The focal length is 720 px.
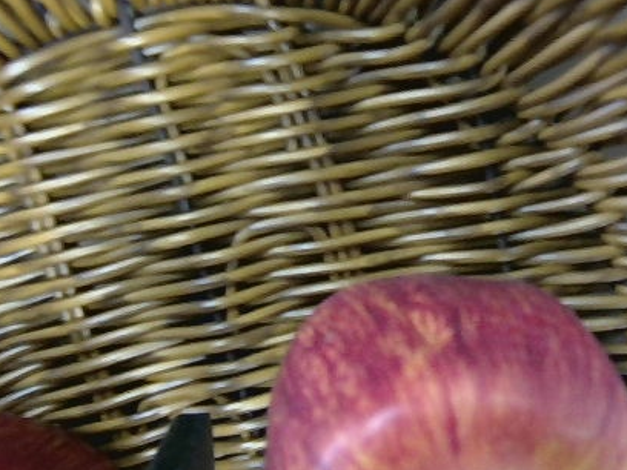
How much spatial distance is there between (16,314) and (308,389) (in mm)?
109

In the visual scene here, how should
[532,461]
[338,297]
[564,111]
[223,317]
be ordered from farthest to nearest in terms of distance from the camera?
[223,317], [564,111], [338,297], [532,461]

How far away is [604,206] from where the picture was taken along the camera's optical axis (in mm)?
180

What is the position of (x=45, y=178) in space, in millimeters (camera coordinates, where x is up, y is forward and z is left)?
(15, 190, 70)

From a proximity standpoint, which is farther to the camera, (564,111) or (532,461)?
(564,111)

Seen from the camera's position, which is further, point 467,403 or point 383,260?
point 383,260

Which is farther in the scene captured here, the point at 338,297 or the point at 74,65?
the point at 74,65

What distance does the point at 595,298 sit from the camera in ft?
0.620

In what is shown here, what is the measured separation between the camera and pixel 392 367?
118 mm

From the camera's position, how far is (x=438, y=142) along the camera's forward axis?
18.4cm

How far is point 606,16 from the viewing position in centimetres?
15.8

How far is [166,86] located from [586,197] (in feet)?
0.365

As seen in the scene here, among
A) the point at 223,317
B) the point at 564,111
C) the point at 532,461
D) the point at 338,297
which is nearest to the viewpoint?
the point at 532,461

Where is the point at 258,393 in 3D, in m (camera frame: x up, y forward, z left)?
(-0.044, 0.203, 0.015)

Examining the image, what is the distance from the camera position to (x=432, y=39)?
0.183 meters

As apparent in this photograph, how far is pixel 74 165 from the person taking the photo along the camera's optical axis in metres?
0.190

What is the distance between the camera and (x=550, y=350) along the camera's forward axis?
11.9 centimetres

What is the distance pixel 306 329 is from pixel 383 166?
0.214ft

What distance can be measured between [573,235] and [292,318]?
3.09 inches

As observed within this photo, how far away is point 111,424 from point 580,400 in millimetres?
135

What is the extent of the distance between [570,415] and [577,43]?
92mm

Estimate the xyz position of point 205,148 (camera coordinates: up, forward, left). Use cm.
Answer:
(2.3, 18.9, 2.8)

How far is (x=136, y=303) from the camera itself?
0.198 meters
